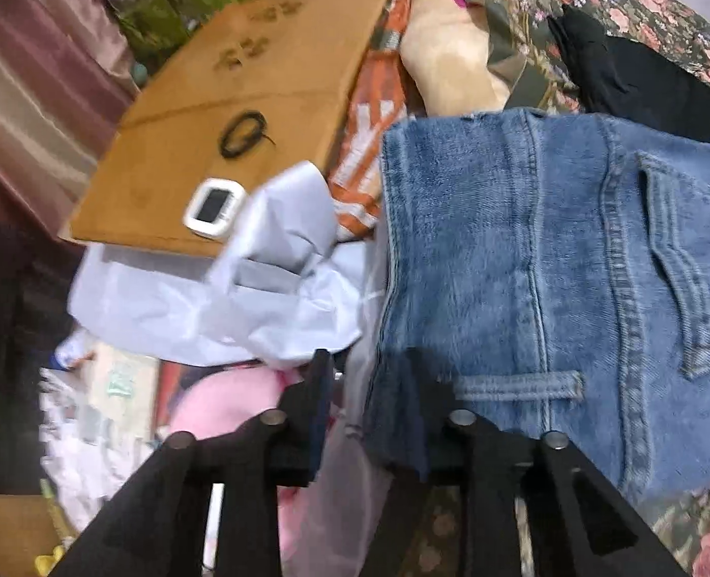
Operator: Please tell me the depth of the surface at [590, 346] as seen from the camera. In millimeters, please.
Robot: Roughly 89mm.
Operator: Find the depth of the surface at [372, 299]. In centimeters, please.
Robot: I'd say 19.0cm.
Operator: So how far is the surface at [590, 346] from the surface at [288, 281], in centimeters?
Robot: Roughly 16.7cm.
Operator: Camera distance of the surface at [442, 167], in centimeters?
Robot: The depth is 12.7cm.
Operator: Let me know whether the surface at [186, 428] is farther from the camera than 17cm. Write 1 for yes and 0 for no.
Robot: 1
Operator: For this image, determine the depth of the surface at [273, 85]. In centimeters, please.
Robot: The surface at [273, 85] sits about 25.5cm away.
